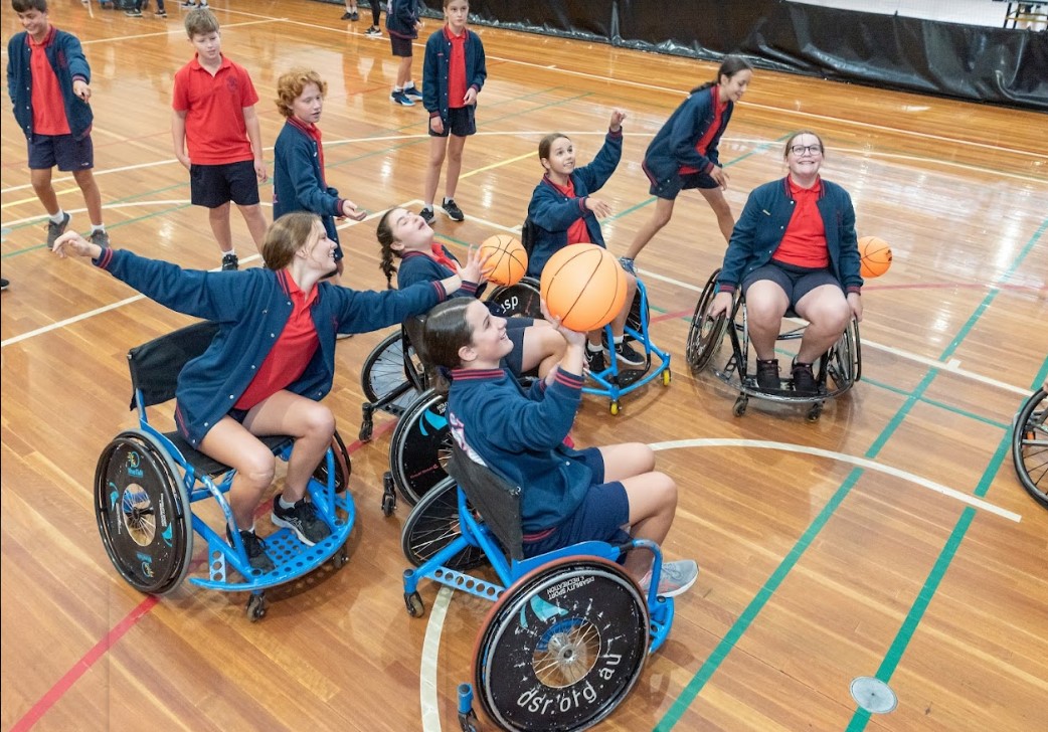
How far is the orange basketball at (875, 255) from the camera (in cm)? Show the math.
Edges: (874, 236), (874, 278)
Actual size ≈ 21.3 cm
Apparent size = 278 - 236 = 42 px
Focal length ≈ 840 px
Distance from the camera = focal length · actual size / apparent size = 840 · 21.3 / 42 = 426.0 cm
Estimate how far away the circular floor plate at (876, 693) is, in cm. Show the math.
Edges: (850, 694), (896, 694)
Actual size ≈ 14.7 cm
Apparent size = 896 - 850 = 46 px
Distance from the camera = focal length · actual size / apparent size = 840 · 14.7 / 46 = 268.4 cm
